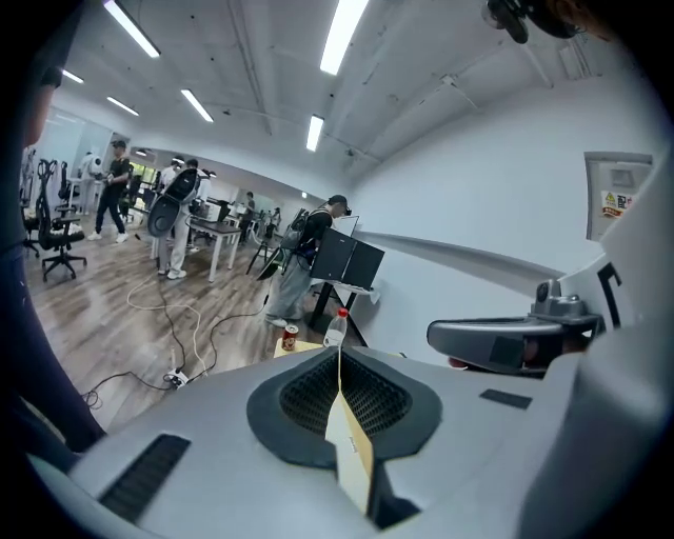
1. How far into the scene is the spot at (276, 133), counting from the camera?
3.343 meters
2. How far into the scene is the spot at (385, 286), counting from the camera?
1.915 meters
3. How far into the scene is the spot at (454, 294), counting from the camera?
1.081 meters
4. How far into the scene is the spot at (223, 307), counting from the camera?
1.547 meters
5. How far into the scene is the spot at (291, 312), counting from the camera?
1.909 meters
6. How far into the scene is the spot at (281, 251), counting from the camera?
1.508 meters
